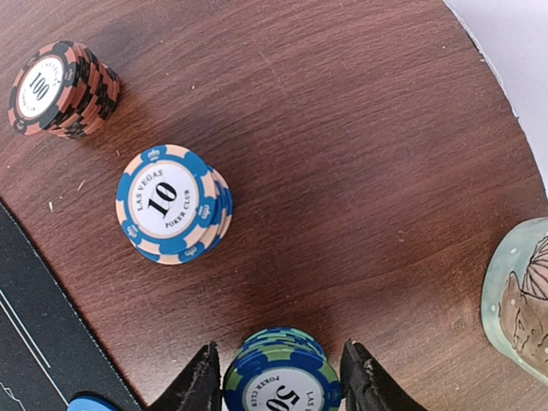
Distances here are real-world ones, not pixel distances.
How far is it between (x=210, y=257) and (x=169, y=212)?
0.095 ft

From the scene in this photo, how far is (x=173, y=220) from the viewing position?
9.7 cm

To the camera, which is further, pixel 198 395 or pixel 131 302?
pixel 131 302

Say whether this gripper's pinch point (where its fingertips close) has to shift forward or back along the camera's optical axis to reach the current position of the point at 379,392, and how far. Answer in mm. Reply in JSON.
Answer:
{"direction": "back", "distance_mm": 32}

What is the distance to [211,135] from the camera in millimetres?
120

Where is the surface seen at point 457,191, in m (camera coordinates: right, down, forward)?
(0.083, -0.006, 0.117)

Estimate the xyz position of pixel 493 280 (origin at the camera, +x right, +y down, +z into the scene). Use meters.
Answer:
(0.100, 0.036, 0.106)

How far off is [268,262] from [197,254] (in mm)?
30

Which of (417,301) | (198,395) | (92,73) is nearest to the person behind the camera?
(198,395)

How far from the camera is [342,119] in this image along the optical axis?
4.72 inches

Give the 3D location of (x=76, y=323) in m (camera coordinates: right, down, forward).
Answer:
(-0.100, 0.059, 0.112)

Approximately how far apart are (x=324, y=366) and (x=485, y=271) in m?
0.09

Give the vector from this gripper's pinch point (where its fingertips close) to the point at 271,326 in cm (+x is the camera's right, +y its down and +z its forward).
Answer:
(-0.4, -0.3, 2.2)

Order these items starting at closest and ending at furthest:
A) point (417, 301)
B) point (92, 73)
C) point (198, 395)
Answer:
point (198, 395), point (92, 73), point (417, 301)

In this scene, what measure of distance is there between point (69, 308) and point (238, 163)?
111 millimetres

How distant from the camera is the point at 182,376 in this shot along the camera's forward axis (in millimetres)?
70

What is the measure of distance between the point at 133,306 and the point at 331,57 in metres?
0.15

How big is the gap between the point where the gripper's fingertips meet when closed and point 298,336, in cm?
1.5

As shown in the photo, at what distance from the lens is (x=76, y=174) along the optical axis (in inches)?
4.69

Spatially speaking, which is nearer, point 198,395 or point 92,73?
point 198,395

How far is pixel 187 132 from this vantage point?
12.0 cm

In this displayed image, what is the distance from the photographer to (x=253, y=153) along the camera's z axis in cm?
11.9

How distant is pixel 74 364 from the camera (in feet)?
0.36

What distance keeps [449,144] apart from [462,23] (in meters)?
0.08

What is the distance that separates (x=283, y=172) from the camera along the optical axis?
119mm

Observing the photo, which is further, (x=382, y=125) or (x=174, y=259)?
(x=382, y=125)

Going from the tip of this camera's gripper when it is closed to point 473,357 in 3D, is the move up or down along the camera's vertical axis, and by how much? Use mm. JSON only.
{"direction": "down", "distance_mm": 25}
